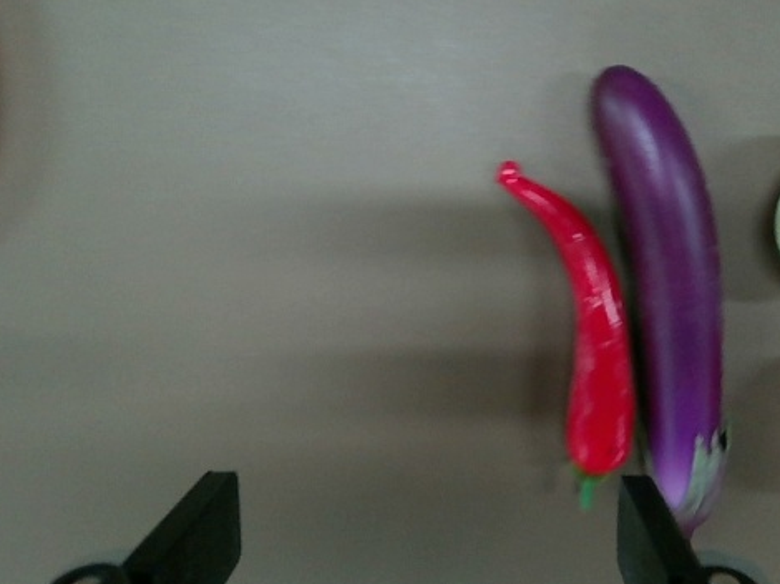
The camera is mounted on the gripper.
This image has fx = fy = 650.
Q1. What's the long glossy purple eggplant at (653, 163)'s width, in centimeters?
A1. 3.8cm

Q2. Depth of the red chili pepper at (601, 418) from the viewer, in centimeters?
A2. 31.6cm

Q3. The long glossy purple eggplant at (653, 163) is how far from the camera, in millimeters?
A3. 277mm

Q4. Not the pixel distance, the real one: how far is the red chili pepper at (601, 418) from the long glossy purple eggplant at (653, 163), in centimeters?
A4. 12.8cm

